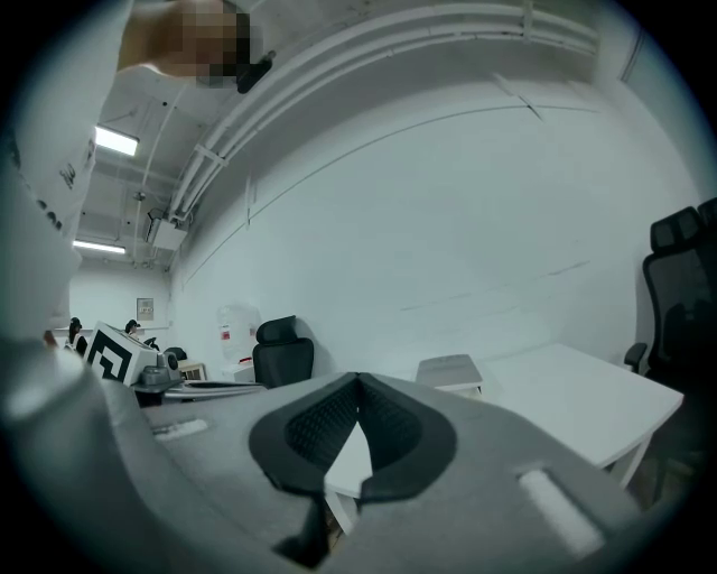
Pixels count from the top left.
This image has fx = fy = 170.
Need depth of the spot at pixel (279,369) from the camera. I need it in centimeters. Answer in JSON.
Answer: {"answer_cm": 91.4}
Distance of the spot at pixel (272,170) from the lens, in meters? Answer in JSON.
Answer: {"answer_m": 1.345}
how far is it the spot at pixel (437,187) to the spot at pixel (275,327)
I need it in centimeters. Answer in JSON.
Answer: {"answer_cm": 124.5}
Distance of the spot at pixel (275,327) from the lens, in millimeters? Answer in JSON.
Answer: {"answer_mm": 996}
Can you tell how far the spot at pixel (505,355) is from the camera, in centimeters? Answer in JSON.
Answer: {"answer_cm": 57.4}
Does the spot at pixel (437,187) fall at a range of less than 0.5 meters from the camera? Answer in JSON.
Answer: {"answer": false}
